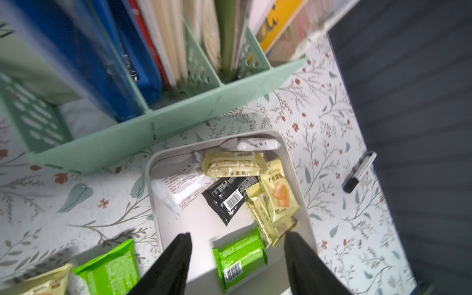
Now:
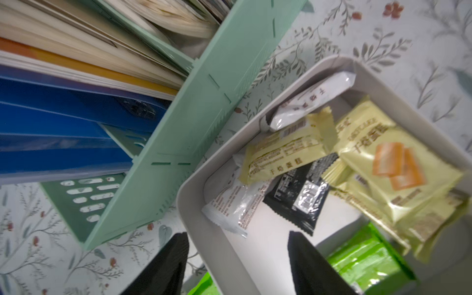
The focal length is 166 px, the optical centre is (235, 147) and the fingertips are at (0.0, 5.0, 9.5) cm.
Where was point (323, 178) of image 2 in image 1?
[246, 191]
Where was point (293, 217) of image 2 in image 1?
[219, 211]
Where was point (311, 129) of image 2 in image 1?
[255, 159]
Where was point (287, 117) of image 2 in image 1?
[247, 146]
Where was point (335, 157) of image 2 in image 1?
[256, 181]
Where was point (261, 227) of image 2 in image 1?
[194, 212]
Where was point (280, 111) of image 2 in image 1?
[243, 141]
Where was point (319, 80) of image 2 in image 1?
[264, 137]
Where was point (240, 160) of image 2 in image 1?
[200, 158]
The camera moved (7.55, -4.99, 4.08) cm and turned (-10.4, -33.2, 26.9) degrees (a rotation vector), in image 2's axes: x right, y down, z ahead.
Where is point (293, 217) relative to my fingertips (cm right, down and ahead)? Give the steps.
Same point in image 1: (219, 211)
Lens distortion: small
Corrected for the turn = (219, 211) rotated by (10.4, 33.2, -26.9) degrees = (346, 162)
Shift in y = 162 - 217 = -55 px
Pixels from centre = 162 - 147 = 15 px
Depth = (focal length * move down - pixels from centre * move ahead) / shift = (166 * (-4.99) - 15 * 4.08) / (-55) = (-828.34 - 61.2) / (-55) = -889.54 / (-55) = 16.2 cm
Right of the camera ~ 5.7 cm
Down from the camera ~ 6.5 cm
Offset = (right, down, depth) - fingertips = (5.7, 6.5, 16.2) - (0.0, 5.0, 9.5) = (5.7, 1.5, 6.7) cm
Is that point where the fingertips would close? no
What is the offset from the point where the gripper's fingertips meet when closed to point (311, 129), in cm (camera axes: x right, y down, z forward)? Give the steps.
Same point in image 1: (255, 159)
Lens distortion: small
Corrected for the turn = (255, 159) rotated by (10.4, 33.2, -26.9) degrees = (368, 87)
Shift in x = 368 - 311 = 57 px
Pixels from centre = 368 - 235 = 133 px
Depth = (focal length * move right - pixels from centre * move ahead) / shift = (166 * 7.55 - 133 * 4.08) / 57 = (1253.3 - 542.64) / 57 = 710.66 / 57 = 12.5 cm
Right of the camera = (x - centre x) * depth / focal length = (311 - 235) * 12.5 / 166 = 5.7 cm
Down from the camera = (y - centre y) * depth / focal length = (129 - 147) * 12.5 / 166 = -1.4 cm
Offset = (right, down, depth) - fingertips = (5.7, -1.4, 12.5) - (0.0, 5.0, 9.5) = (5.7, -6.4, 3.0) cm
Is that point where the fingertips would close? no
